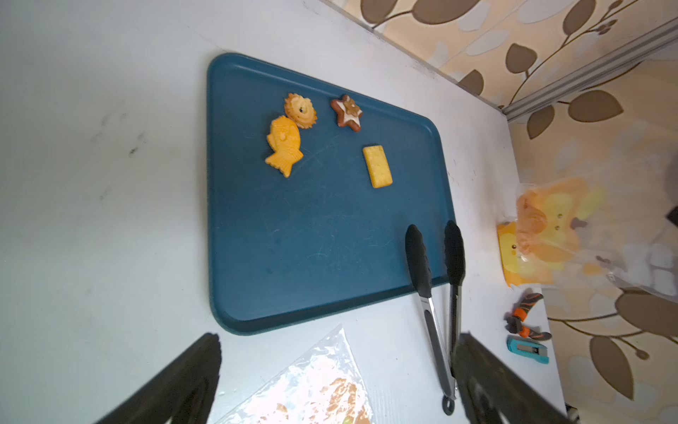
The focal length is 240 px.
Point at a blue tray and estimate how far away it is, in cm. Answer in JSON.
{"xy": [307, 234], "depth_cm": 26.5}
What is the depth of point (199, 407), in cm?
8.2
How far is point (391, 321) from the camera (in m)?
0.311
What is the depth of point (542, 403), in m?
0.063
